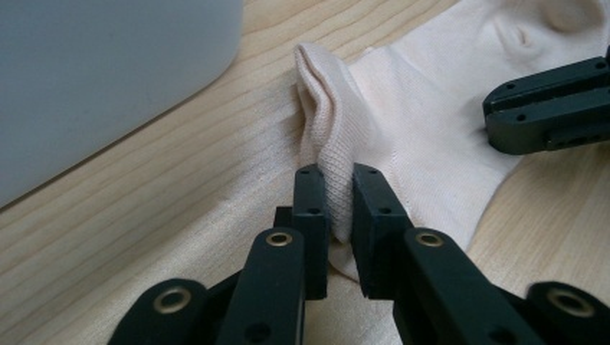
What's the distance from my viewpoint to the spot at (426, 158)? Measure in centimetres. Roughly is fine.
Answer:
12 cm
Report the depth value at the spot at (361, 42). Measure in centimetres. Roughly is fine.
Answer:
16 cm
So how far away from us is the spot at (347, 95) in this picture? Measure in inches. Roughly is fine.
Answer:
4 in
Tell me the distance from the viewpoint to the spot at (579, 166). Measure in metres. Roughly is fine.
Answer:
0.14 m
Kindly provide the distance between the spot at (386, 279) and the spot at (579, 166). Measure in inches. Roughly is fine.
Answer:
5 in
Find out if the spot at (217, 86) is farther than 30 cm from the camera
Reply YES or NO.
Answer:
NO
